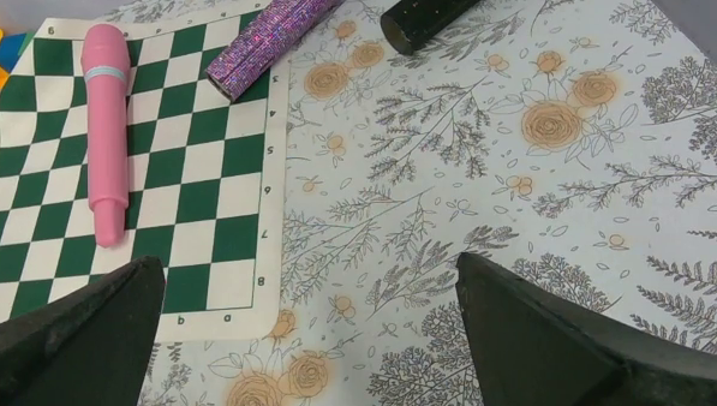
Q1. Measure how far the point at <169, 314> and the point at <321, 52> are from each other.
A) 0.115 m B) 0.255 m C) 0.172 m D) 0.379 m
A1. B

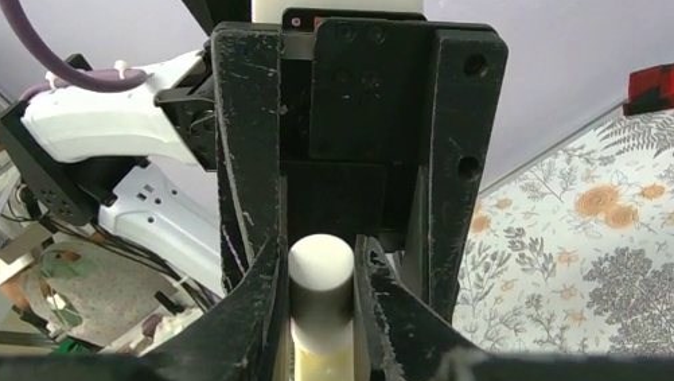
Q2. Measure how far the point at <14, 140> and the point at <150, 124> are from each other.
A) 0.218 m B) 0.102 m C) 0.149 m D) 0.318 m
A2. C

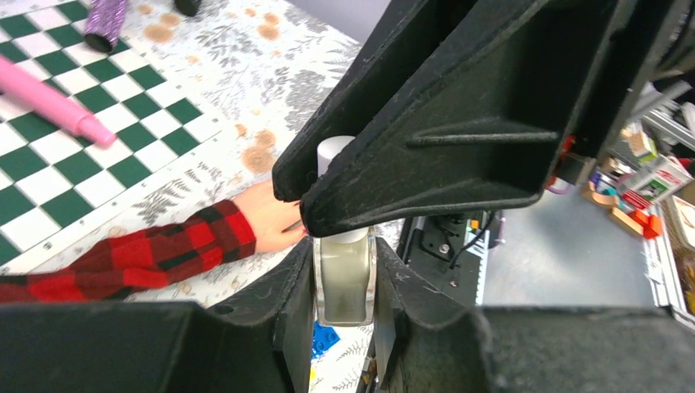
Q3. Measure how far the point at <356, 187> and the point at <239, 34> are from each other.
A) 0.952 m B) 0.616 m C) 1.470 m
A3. B

